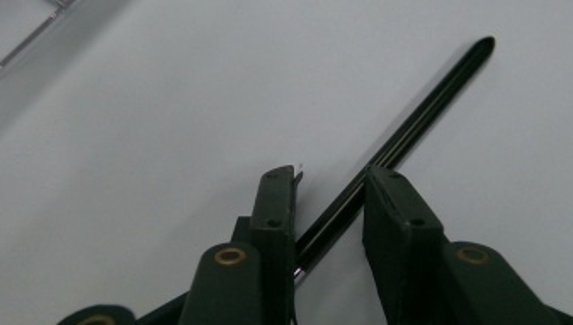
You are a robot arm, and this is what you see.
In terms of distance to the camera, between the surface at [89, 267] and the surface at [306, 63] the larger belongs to the surface at [306, 63].
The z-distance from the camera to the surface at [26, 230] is 11.1 centimeters.
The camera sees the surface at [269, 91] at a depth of 12.6 centimeters.
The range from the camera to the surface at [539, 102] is 12.2 centimeters.
